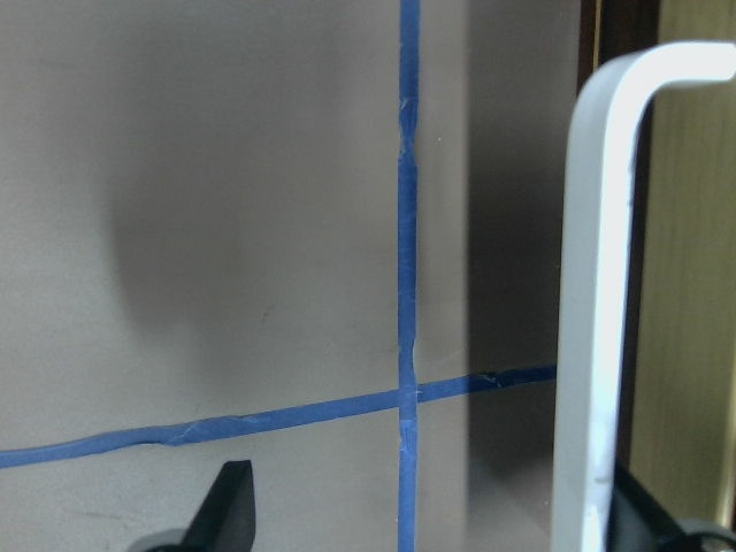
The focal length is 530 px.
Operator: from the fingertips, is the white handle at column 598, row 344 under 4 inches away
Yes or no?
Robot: Yes.
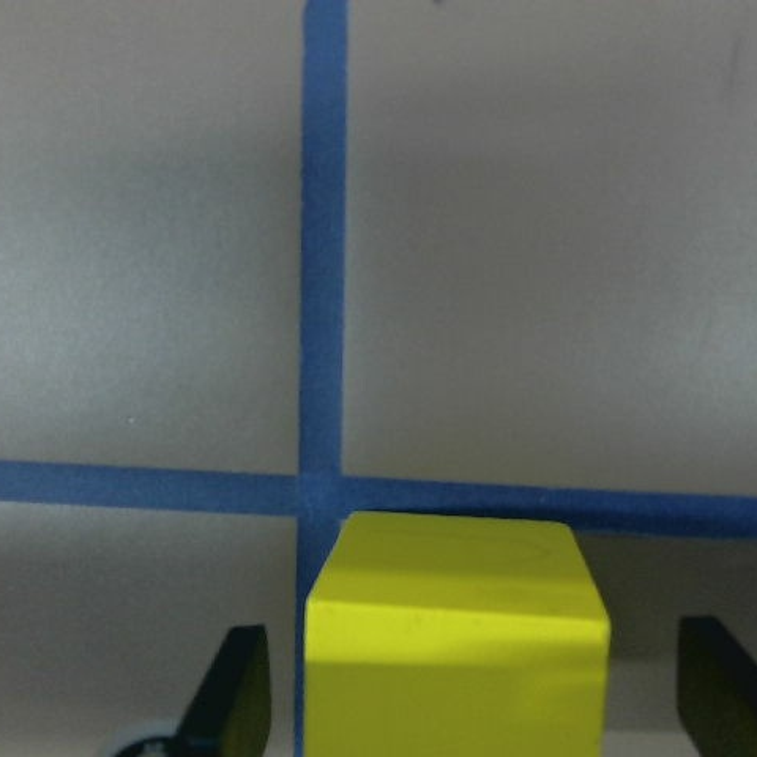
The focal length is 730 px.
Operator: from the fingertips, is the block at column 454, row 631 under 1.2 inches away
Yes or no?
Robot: No.
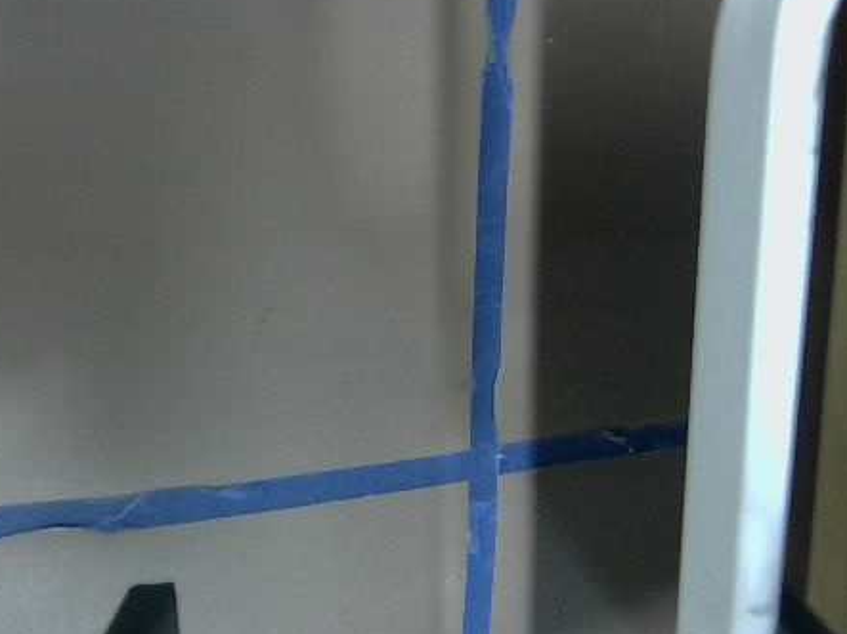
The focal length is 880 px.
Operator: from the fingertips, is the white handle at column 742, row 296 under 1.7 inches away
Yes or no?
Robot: No.
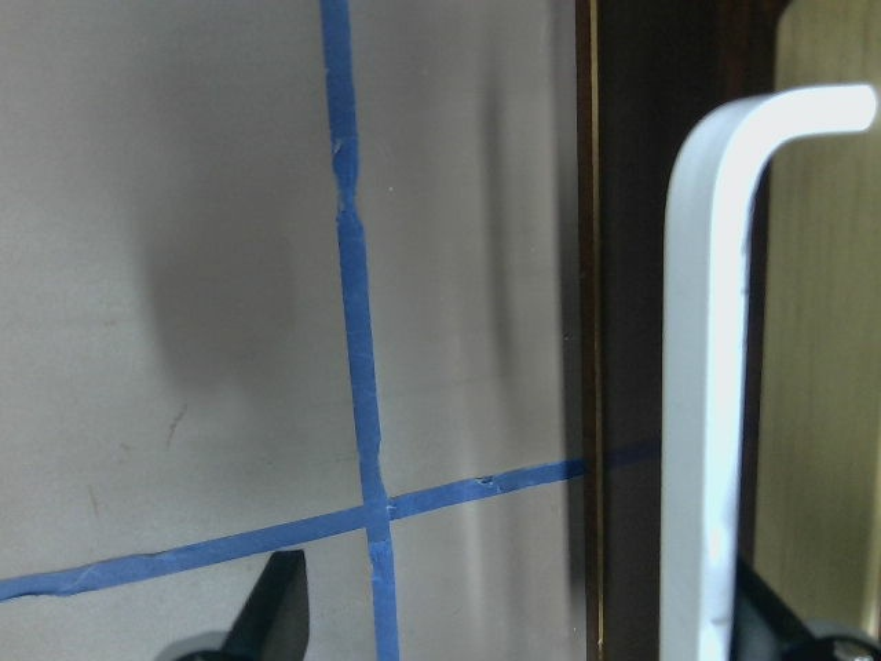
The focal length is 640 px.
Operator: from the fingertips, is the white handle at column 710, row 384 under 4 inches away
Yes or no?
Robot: Yes.
